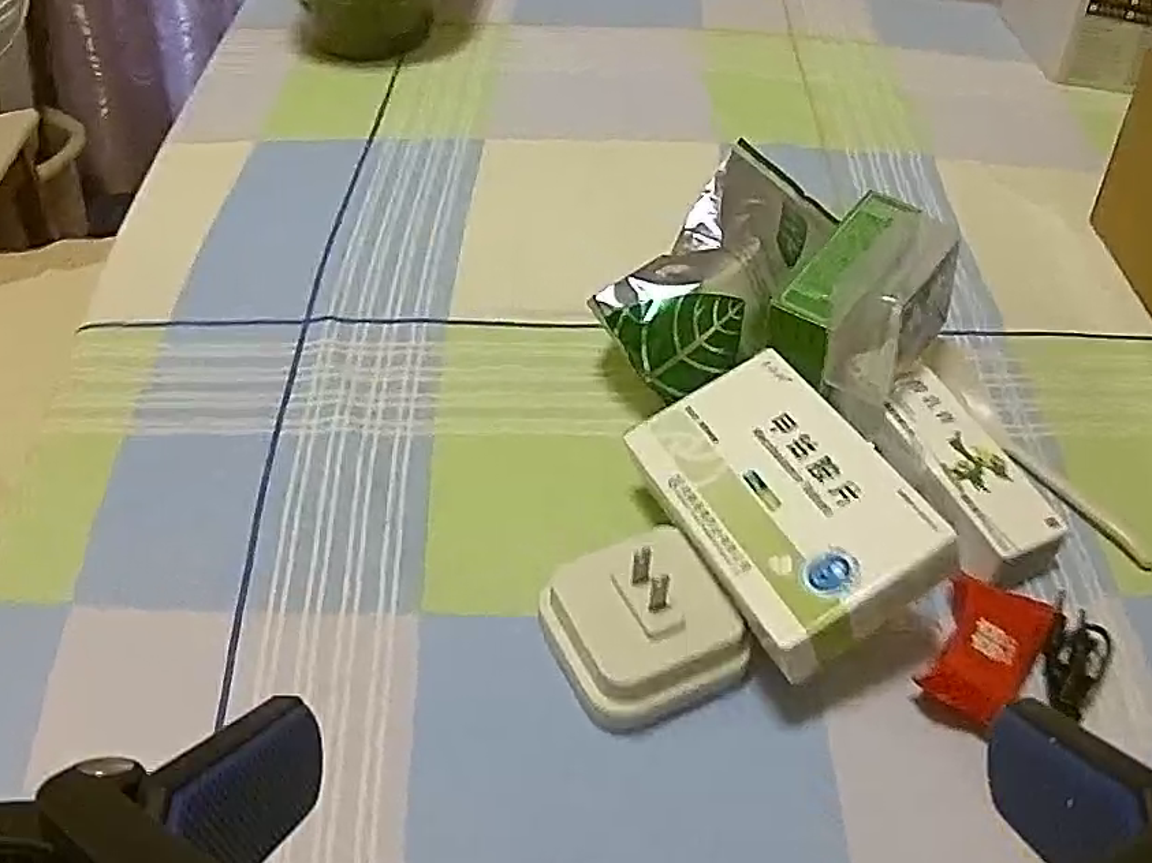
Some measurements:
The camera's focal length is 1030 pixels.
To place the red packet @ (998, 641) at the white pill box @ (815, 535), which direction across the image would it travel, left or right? left
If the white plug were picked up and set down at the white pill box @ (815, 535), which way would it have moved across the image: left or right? right
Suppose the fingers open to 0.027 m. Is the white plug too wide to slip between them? yes
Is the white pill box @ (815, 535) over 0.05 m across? yes
